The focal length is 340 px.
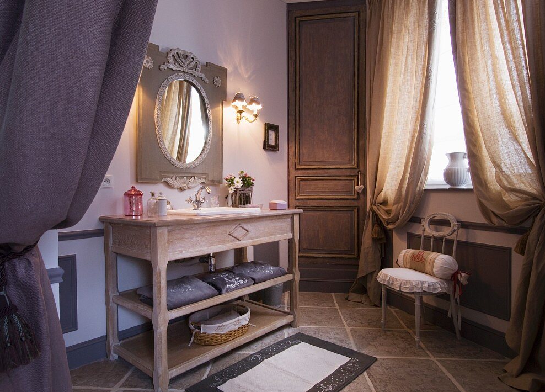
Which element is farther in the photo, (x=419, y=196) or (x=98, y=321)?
(x=419, y=196)

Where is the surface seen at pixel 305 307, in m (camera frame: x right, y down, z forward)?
(0.31, 1.05, 3.22)

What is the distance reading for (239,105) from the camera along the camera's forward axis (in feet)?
9.88

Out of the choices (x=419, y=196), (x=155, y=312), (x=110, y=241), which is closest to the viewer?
(x=155, y=312)

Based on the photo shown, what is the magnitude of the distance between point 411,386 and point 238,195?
1.81 m

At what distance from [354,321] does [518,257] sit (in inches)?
50.4

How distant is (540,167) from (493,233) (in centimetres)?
60

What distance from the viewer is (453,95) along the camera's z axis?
9.49ft

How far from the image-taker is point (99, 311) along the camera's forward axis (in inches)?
88.4

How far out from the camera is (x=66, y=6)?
554mm

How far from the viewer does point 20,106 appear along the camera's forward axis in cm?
56

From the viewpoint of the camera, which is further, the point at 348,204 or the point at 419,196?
the point at 348,204

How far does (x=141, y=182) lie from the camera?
2441 mm

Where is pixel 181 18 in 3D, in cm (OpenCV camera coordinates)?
(-71, -138, 267)

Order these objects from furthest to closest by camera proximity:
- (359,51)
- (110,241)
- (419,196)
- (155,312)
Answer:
(359,51)
(419,196)
(110,241)
(155,312)

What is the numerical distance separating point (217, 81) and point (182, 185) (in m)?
0.94

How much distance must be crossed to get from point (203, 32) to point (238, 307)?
7.38ft

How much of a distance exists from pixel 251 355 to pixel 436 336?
1420 mm

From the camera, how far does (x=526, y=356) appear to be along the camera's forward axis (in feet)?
6.31

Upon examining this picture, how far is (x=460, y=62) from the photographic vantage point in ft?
8.11

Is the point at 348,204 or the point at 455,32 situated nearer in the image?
the point at 455,32

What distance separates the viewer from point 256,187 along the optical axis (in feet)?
11.1

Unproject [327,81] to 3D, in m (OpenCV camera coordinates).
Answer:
(0.59, -1.21, 3.66)
